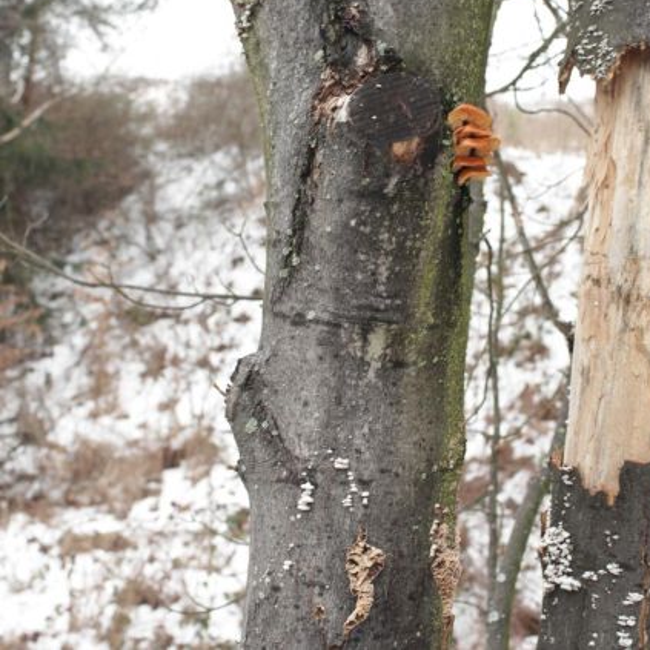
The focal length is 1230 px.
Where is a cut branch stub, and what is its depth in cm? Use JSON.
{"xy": [398, 116], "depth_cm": 137.1}
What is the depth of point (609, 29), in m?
1.636
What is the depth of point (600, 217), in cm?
169.2
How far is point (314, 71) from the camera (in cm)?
140.8
